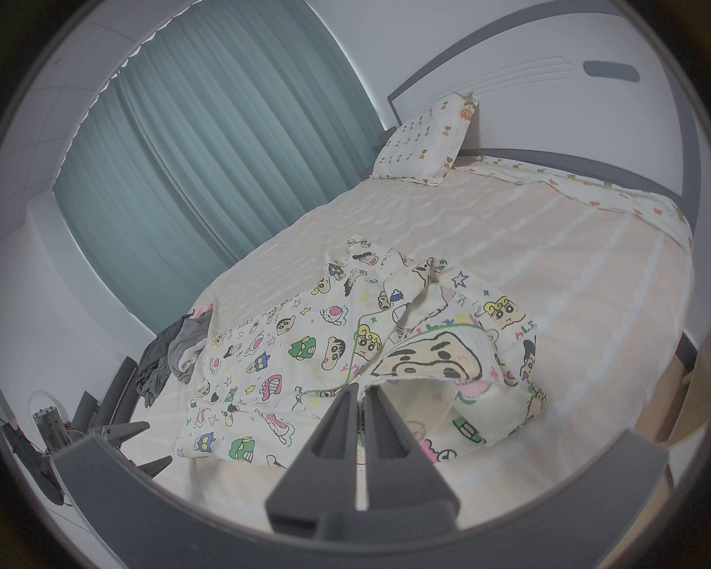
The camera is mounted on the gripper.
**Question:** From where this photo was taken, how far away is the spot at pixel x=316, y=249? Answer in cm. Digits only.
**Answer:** 61

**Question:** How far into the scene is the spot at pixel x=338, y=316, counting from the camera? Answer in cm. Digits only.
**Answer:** 31

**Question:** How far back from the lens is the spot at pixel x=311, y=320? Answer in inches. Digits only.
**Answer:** 13

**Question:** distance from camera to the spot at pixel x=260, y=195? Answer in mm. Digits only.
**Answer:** 1365

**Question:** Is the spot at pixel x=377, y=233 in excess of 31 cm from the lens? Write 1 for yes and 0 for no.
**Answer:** 1

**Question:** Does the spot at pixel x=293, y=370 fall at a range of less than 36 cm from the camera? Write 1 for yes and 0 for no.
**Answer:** 1

